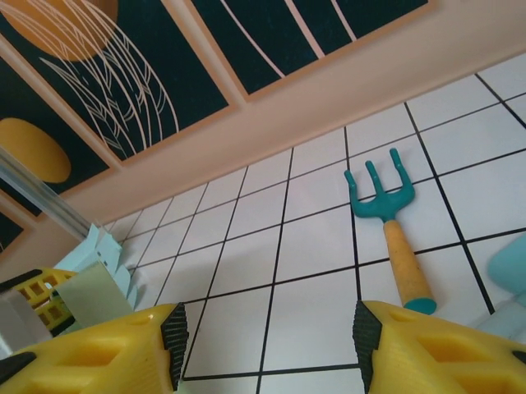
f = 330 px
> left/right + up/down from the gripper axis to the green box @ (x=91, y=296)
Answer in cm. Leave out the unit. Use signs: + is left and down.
14.2, 11.4
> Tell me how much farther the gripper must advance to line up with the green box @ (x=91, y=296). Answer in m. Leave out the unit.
0.131
